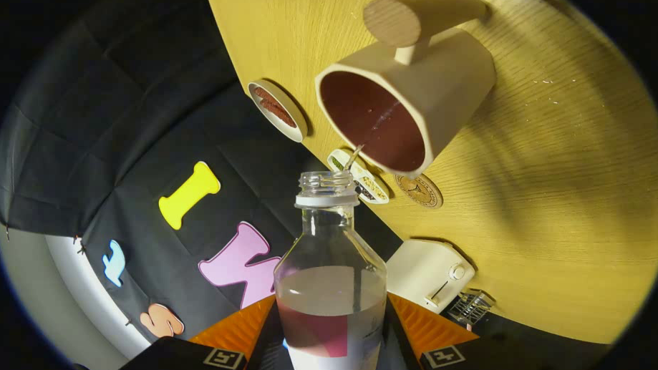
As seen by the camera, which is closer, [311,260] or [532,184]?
[311,260]

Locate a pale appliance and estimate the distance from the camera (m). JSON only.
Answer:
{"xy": [431, 275], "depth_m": 0.360}

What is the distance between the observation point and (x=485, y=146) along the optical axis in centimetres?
20.2

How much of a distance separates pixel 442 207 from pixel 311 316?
1.062ft

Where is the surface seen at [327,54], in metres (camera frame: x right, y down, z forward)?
(-0.004, -0.203, 0.271)

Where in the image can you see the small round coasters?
(276, 109)

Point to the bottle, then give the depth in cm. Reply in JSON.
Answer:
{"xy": [330, 292], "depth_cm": 9.6}

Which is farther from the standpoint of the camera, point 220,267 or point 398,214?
point 220,267

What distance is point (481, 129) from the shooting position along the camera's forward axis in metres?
0.19

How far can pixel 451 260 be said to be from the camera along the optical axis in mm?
366

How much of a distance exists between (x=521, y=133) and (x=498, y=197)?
0.11 meters

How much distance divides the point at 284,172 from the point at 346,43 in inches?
23.39

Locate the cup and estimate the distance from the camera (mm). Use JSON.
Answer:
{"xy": [405, 102], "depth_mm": 96}

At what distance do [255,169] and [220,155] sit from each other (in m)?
0.17

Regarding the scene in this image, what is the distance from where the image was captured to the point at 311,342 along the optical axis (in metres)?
0.10

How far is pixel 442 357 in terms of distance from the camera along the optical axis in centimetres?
5.6

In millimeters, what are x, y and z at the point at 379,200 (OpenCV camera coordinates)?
(107, 37, 484)

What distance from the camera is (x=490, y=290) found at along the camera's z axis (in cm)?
40.3

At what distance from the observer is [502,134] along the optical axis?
0.17 m

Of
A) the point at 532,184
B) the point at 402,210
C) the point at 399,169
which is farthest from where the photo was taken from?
the point at 402,210

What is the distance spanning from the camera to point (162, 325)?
64.7 centimetres
